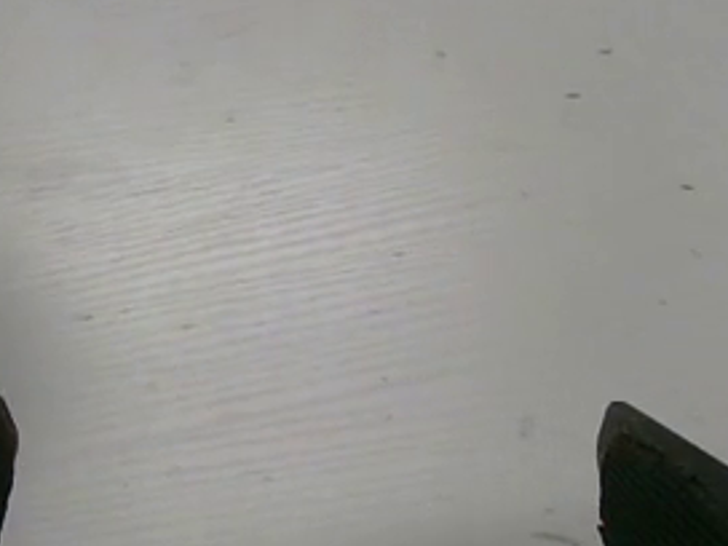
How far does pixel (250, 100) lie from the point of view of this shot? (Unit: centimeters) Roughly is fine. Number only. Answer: 39
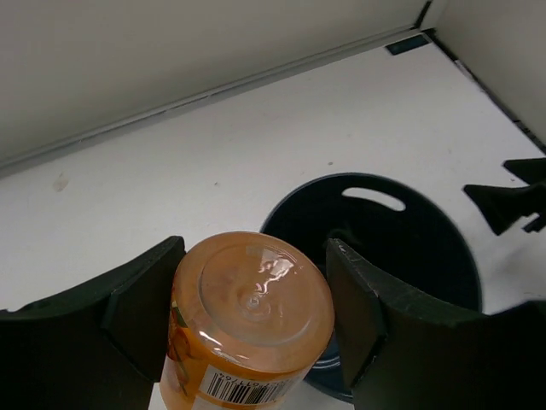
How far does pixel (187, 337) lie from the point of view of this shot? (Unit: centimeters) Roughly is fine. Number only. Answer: 11
